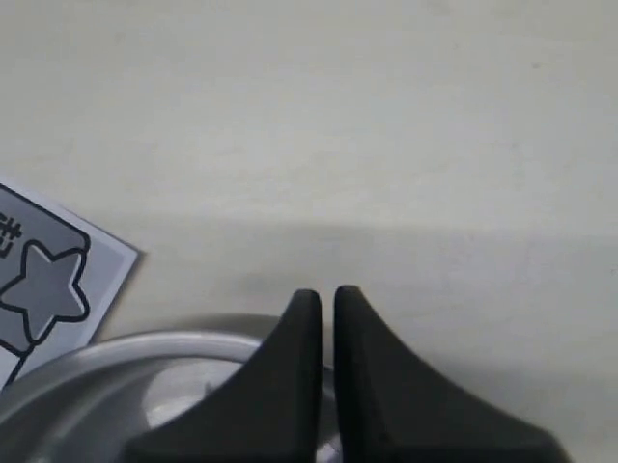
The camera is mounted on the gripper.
measured depth of point x=263, y=367: 7.9 centimetres
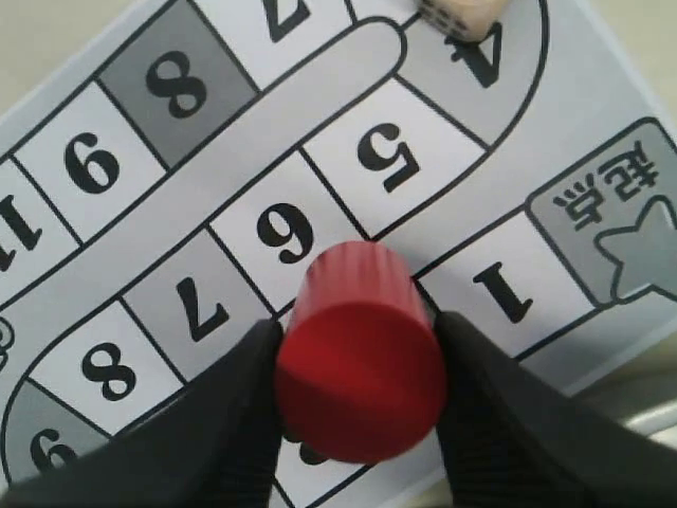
measured depth of point x=22, y=71: 20.2 centimetres
